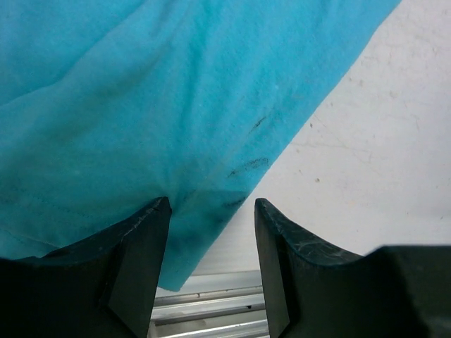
Distance between end-effector fingertips and the teal cloth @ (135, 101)? Round it. ~0.06 m
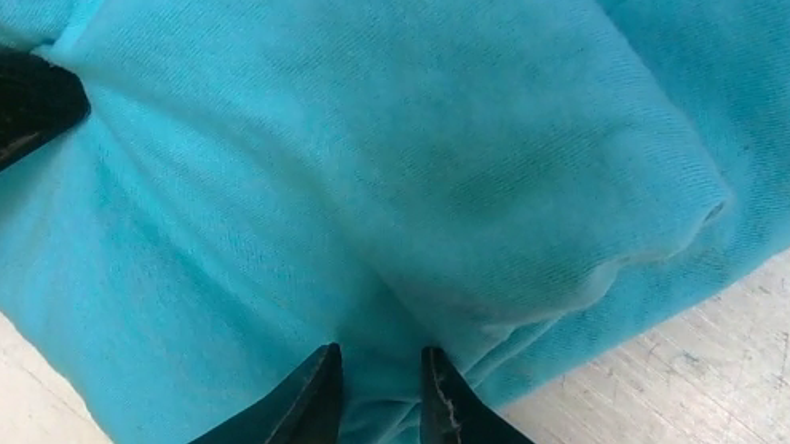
Distance between end-effector fingertips and the cloth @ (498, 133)? Round it. ~0.06 m
